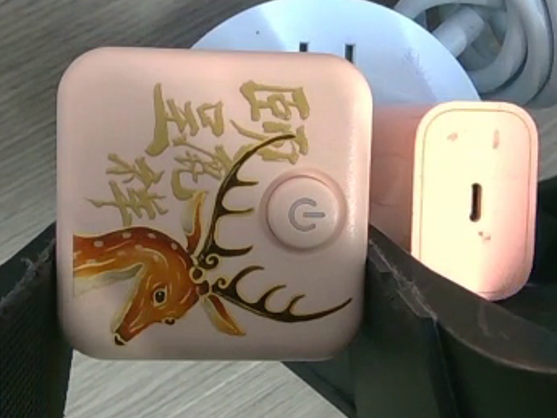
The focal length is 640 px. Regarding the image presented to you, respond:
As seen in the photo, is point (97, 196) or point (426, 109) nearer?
point (97, 196)

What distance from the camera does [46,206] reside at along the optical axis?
0.609 ft

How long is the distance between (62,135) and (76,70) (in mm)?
11

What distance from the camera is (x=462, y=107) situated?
0.433 feet

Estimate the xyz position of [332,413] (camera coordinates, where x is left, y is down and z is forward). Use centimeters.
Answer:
(-2.1, 8.2, 26.8)

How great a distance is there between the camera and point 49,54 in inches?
6.73

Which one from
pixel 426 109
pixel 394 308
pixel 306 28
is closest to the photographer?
pixel 394 308

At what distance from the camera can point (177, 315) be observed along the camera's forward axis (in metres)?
0.111

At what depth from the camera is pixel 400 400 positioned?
9.5 cm

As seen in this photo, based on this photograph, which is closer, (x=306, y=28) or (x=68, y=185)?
(x=68, y=185)

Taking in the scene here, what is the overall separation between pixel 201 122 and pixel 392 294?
4.2 centimetres

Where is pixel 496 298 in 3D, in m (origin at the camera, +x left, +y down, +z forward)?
(-0.046, 0.019, 0.140)

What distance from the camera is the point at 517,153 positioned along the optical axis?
5.35 inches

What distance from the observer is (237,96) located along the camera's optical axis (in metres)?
0.107

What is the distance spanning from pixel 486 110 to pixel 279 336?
0.207ft

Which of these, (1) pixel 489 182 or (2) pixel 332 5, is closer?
(1) pixel 489 182

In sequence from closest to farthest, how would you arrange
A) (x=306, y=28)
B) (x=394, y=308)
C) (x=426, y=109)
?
(x=394, y=308)
(x=426, y=109)
(x=306, y=28)

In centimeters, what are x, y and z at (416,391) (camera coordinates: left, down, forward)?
(-1.8, 2.4, 8.7)

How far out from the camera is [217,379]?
23.6 centimetres

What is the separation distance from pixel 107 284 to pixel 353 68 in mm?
57

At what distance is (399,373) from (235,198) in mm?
38

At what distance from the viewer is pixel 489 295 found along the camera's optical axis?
0.459 ft
